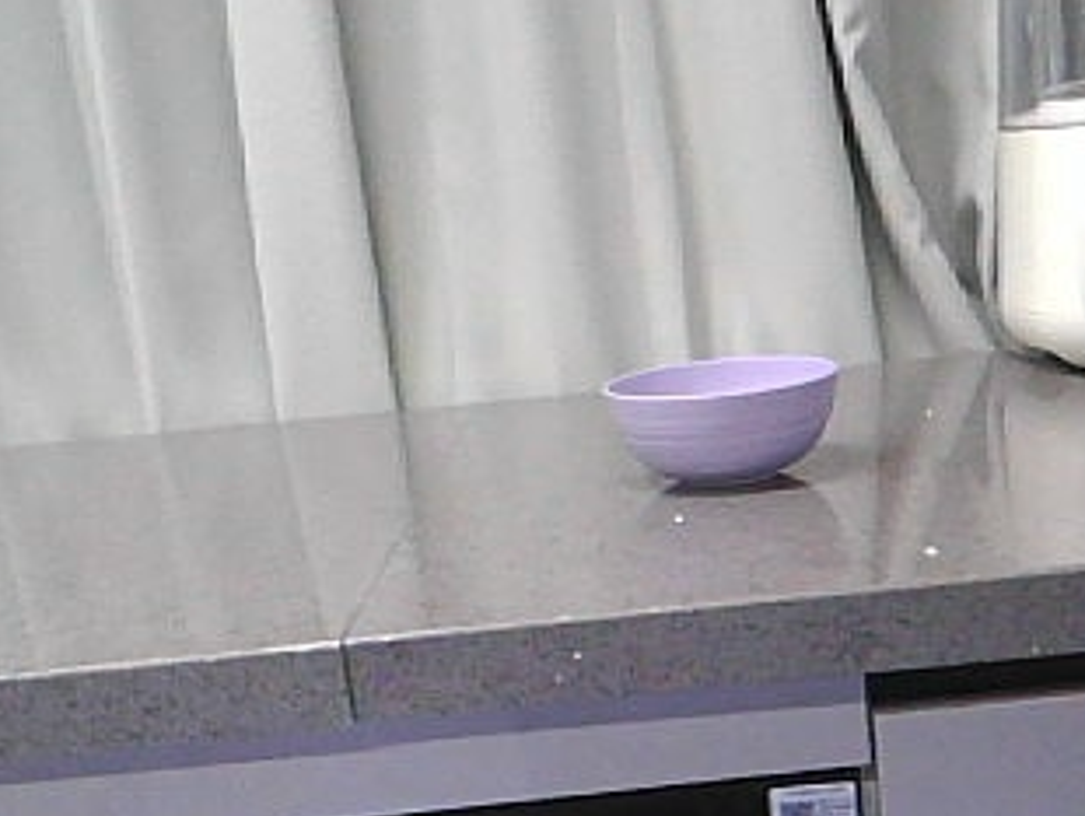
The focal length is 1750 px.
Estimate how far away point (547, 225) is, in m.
1.35
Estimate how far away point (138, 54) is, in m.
1.30
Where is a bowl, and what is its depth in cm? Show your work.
Pixel: (712, 418)
Opposite edges: (624, 433), (826, 410)
Size in the image = √((826 - 624)² + (433 - 410)²) = 203 px
Real size ≈ 11.1 cm
Distance from the camera = focal length · real size / size in the image = 1750 · 11.1 / 203 = 95.7 cm
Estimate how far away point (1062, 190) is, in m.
1.18
